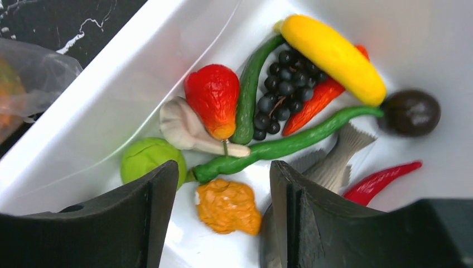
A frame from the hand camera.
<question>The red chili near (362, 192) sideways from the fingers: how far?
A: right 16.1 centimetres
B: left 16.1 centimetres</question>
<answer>A</answer>
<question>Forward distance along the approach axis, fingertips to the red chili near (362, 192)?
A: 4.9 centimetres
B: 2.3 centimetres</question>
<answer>A</answer>
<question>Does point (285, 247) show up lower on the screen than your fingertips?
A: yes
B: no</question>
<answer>A</answer>
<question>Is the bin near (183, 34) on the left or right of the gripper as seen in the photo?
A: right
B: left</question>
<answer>B</answer>
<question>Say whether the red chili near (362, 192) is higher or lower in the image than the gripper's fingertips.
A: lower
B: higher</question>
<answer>A</answer>
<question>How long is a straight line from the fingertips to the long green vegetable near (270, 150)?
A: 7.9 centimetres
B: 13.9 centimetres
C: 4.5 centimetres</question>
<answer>B</answer>
